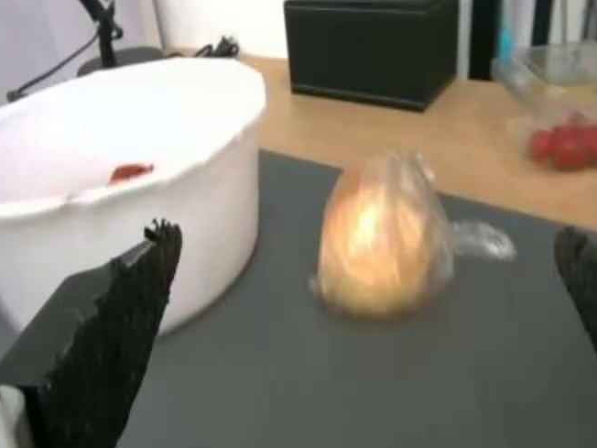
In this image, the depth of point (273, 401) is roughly twenty-five centimetres.
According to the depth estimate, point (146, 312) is eleven centimetres from the camera.
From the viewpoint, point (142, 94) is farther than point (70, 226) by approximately nineteen centimetres.
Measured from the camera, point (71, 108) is forty-one centimetres away.
